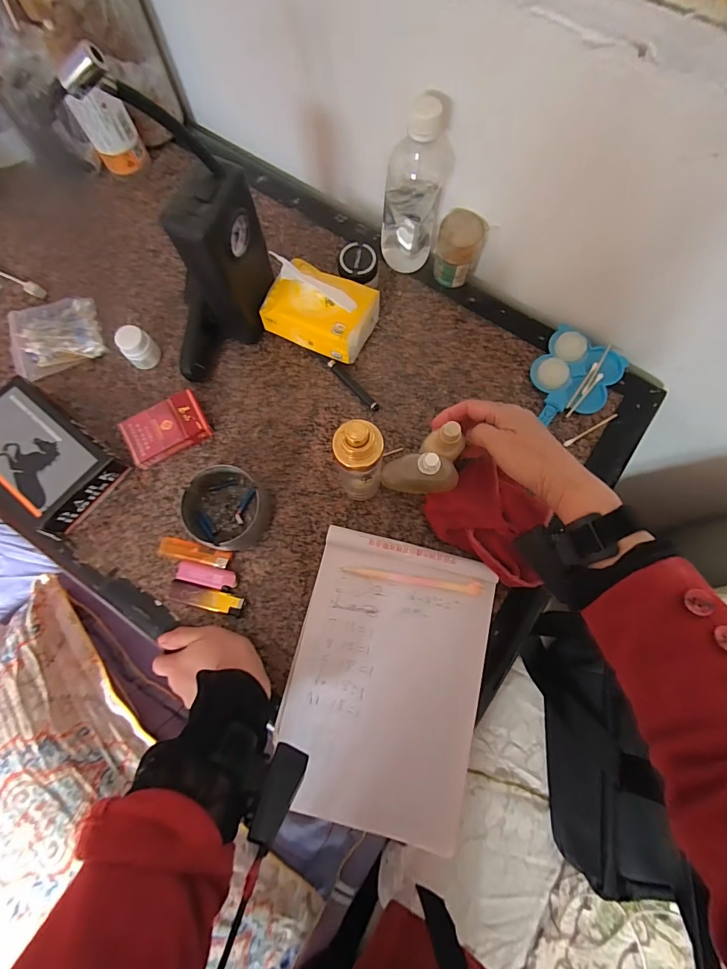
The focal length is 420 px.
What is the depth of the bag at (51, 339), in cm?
52.2
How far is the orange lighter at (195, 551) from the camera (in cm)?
46.7
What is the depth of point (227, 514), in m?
0.438
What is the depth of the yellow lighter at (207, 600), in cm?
45.5
